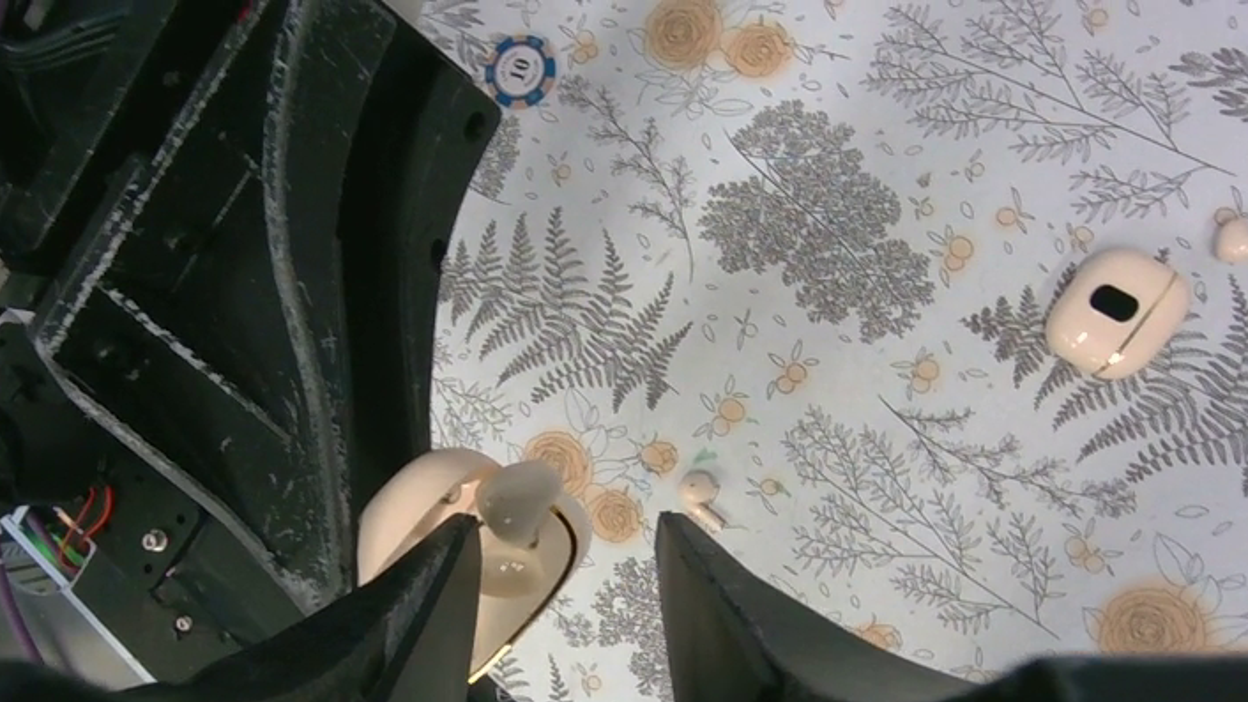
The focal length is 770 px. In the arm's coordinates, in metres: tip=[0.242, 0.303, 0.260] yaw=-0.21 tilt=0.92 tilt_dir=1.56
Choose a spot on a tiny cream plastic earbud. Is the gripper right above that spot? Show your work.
Tiny cream plastic earbud: pixel (697, 487)
Going straight down, the gripper lands at: (583, 520)
Error right in the image ≈ -0.001 m
Error up in the image ≈ -0.005 m (measured parallel to the ground, though from here the point appears above the landing spot)
Image right, in the arm's axes = (cos(yaw), sin(yaw)) = (cos(-0.21), sin(-0.21)) = (0.978, -0.208)
Image up, in the arm's axes = (-sin(yaw), cos(yaw)) = (0.208, 0.978)
Move = error right * image right + error up * image up = -0.001 * (0.978, -0.208) + (-0.005) * (0.208, 0.978) = (-0.002, -0.005) m
Target = tip + move = (0.242, 0.303) + (-0.002, -0.005) = (0.240, 0.298) m
Length of the move = sqrt((-0.002)^2 + (-0.005)^2) = 0.005 m
Lined up (within 0.02 m)? 0.005 < 0.02, so yes
